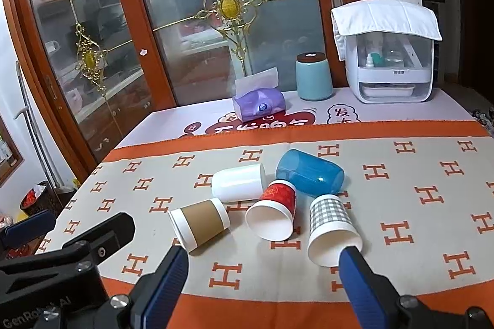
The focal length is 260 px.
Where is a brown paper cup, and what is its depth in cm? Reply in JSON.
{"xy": [198, 222], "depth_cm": 37.4}
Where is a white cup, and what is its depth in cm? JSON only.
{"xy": [245, 182], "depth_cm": 43.4}
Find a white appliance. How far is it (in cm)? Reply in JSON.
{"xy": [385, 40], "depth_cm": 56.9}
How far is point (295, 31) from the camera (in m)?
0.752
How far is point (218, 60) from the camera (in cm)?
85.0
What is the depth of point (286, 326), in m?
0.280
